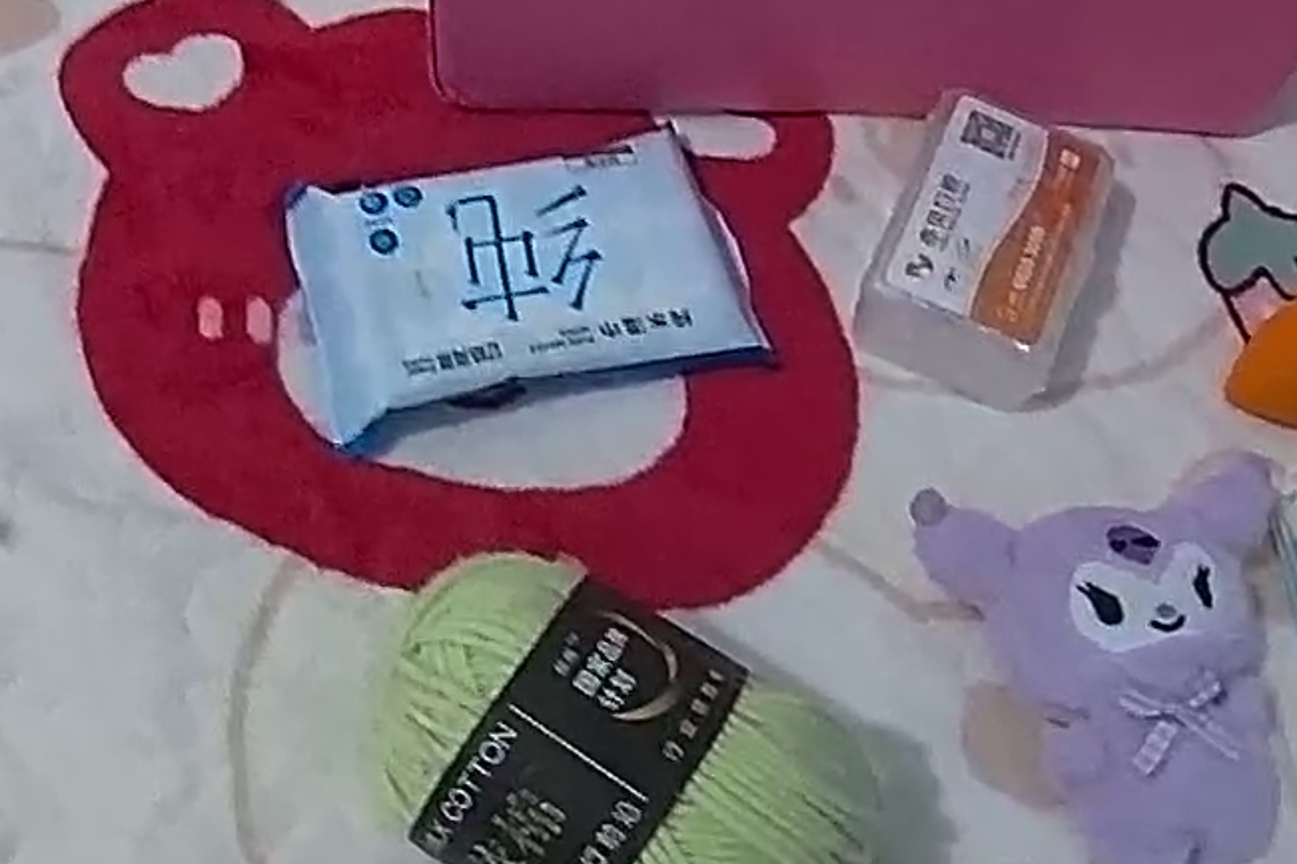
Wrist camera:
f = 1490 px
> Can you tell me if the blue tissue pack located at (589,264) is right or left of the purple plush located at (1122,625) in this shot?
left
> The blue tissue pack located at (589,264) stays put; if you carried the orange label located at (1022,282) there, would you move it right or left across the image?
left
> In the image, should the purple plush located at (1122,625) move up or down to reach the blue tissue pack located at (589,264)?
up
